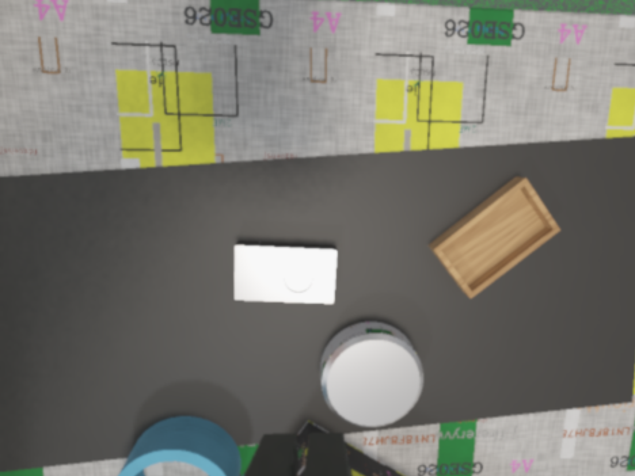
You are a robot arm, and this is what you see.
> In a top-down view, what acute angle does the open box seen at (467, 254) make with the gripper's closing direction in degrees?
37 degrees.
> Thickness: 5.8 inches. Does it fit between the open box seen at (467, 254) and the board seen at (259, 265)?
No.
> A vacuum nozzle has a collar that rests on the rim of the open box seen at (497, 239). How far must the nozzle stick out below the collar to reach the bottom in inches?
0.5 inches.
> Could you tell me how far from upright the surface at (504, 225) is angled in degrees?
90 degrees.
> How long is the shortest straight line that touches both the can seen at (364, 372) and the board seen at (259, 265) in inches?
1.2 inches.
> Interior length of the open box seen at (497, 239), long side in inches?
3.3 inches.
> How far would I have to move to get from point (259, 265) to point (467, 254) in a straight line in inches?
6.9 inches.
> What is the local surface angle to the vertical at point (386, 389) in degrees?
90 degrees.
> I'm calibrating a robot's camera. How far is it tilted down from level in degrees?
79 degrees.
